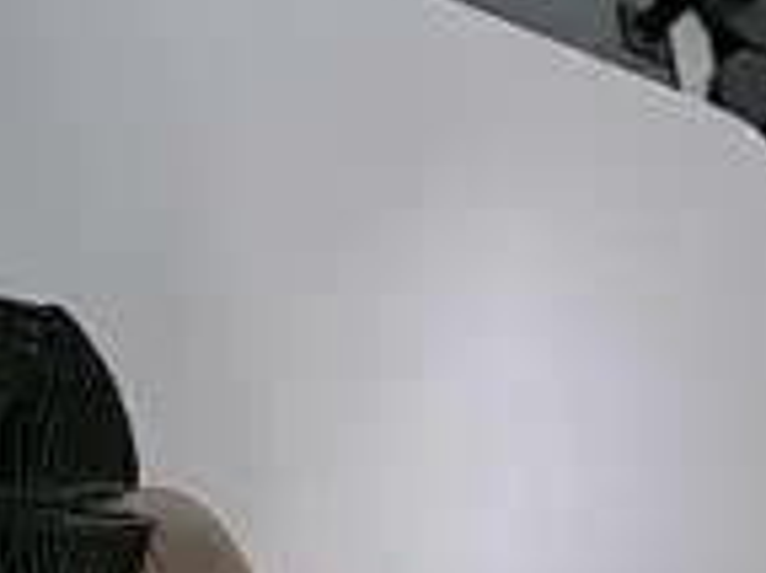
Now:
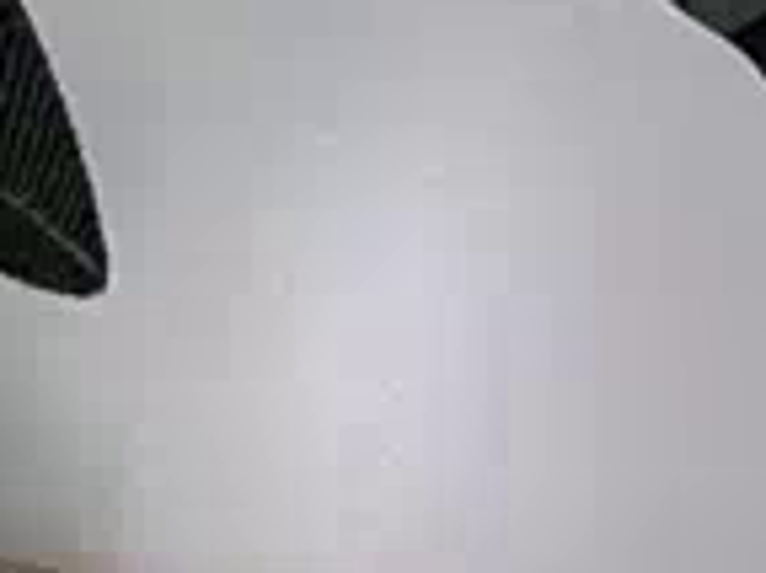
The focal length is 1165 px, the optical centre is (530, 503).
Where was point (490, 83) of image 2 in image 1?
[528, 173]
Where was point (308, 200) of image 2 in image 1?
[401, 279]
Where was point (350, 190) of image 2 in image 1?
[432, 267]
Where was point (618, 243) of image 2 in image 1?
[652, 282]
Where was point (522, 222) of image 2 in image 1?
[570, 275]
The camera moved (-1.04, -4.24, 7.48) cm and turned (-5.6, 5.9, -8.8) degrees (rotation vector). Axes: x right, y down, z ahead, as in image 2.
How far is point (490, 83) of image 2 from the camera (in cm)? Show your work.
Match in image 1: (528, 173)
Lens distortion: small
With the camera's turn undone = (528, 173) rotated by (5.6, -5.9, 8.8) degrees = (467, 39)
Shift in y = 39 - 83 = -44 px
Pixels from centre = 39 - 503 = -464 px
Depth = (focal length * move down - pixels from centre * move ahead) / shift = (1165 * (-4.24) - (-464) * 7.48) / (-44) = (-4939.6 - (-3470.72)) / (-44) = -1468.88 / (-44) = 33.4 cm
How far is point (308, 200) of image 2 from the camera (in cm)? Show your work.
Match in image 1: (401, 279)
Lens distortion: small
With the camera's turn undone = (401, 279) rotated by (5.6, -5.9, 8.8) degrees = (320, 127)
Shift in y = 127 - 200 = -73 px
Pixels from centre = 127 - 503 = -376 px
Depth = (focal length * move down - pixels from centre * move ahead) / shift = (1165 * (-4.24) - (-376) * 7.48) / (-73) = (-4939.6 - (-2812.48)) / (-73) = -2127.12 / (-73) = 29.1 cm
